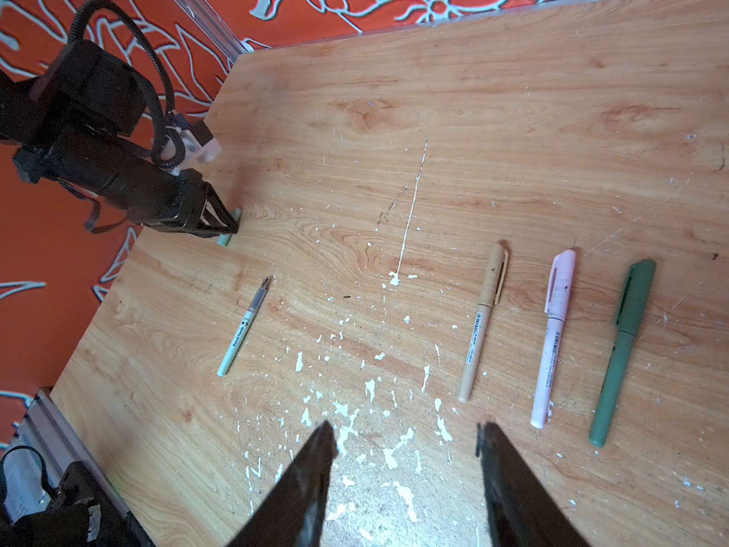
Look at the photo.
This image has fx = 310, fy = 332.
Between the tan pen at (x=496, y=268) and the image centre, which has the larger pixel x-coordinate, the centre or the object?
the object
Would a person facing the camera see the pale green pen at (x=263, y=289) to the left of the tan pen at (x=496, y=268)?
no
Suppose someone pokes the pink pen at (x=563, y=263) so it slides left in the picture; does it go away from the centre or toward the centre of the frame?
toward the centre
